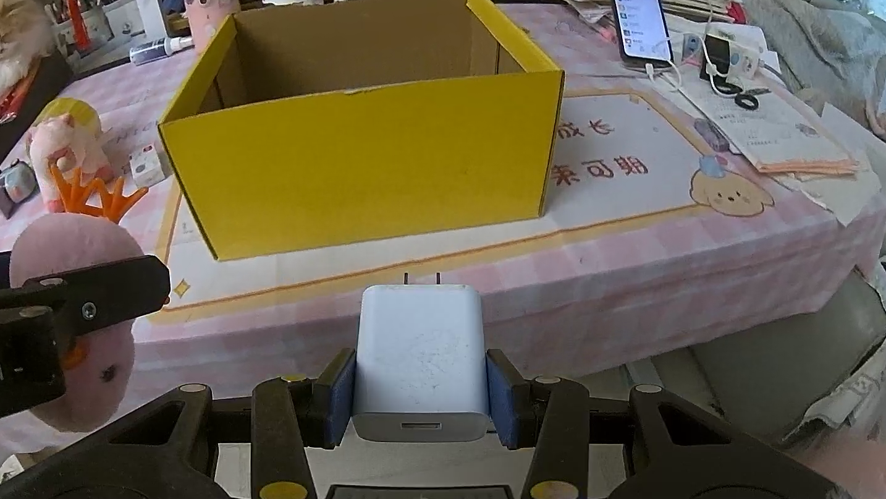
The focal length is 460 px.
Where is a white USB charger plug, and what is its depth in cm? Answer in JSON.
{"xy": [419, 358], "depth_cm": 12.8}
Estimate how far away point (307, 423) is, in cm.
9.1
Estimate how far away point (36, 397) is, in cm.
6.6
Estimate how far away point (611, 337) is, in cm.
37.2
